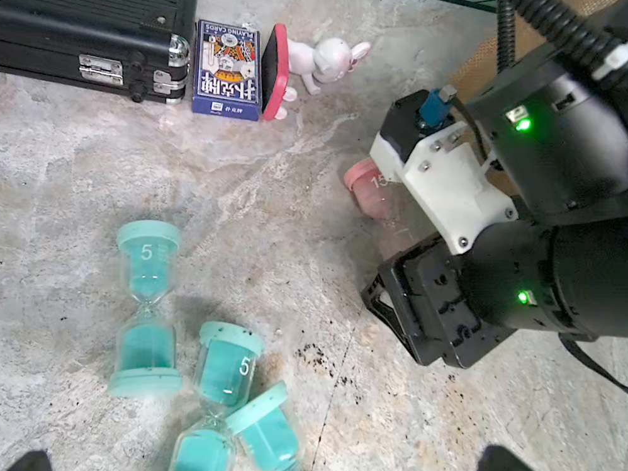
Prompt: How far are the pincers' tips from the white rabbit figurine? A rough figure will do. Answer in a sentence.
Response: From the fingertips, the distance to the white rabbit figurine comes to 35cm.

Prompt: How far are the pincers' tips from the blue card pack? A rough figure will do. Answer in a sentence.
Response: From the fingertips, the distance to the blue card pack comes to 36cm.

